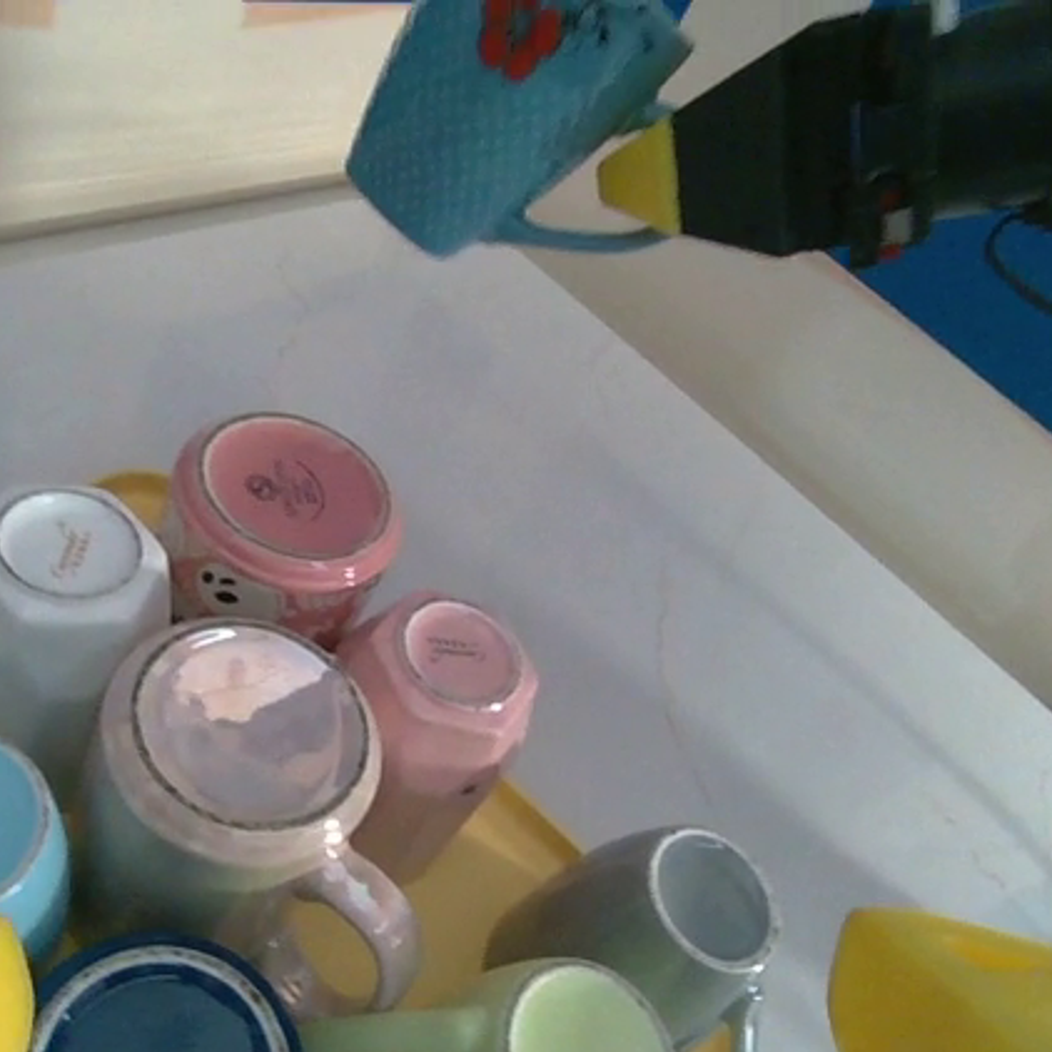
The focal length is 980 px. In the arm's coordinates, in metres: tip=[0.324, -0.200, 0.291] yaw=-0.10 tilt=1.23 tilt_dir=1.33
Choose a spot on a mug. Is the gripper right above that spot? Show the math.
Mug: pixel (512, 113)
Where the gripper would land: below the picture
Gap right in the picture ≈ 0.036 m
Gap up in the picture ≈ 0.274 m
Picture right, in the arm's axes = (cos(yaw), sin(yaw)) = (cos(-0.10), sin(-0.10)) = (0.995, -0.100)
Picture up, in the arm's axes = (-sin(yaw), cos(yaw)) = (0.100, 0.995)
Move = gap right × picture right + gap up × picture up = 0.036 × (0.995, -0.100) + 0.274 × (0.100, 0.995) = (0.063, 0.269) m
New position = tip + move = (0.324, -0.200) + (0.063, 0.269) = (0.387, 0.069) m
Distance to move = √(0.063² + 0.269²) = 0.276 m
Lined up (within 0.02 m)? 0.276 ≥ 0.02, so no
